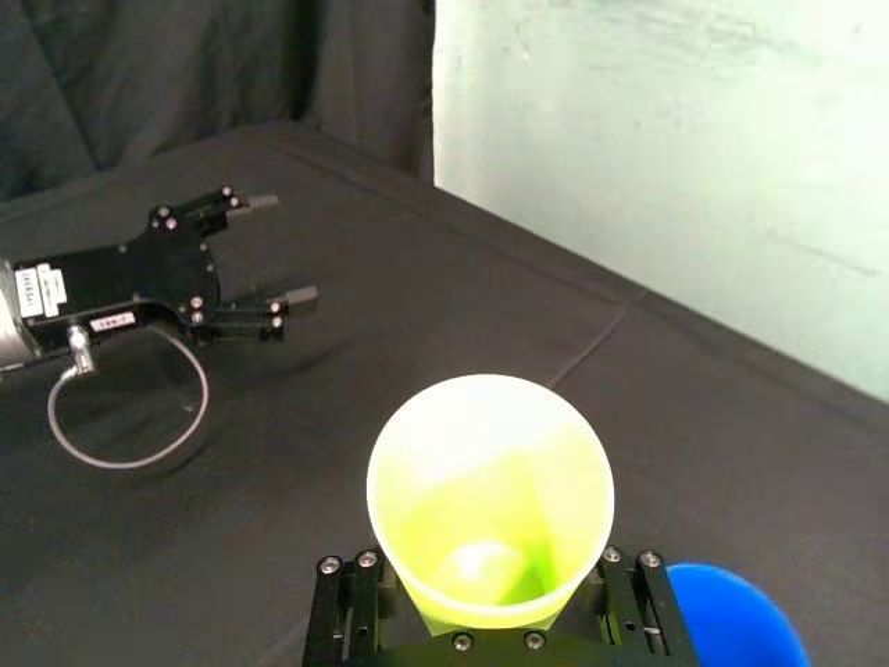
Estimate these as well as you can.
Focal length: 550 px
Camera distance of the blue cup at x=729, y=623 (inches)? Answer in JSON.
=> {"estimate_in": 9.0}
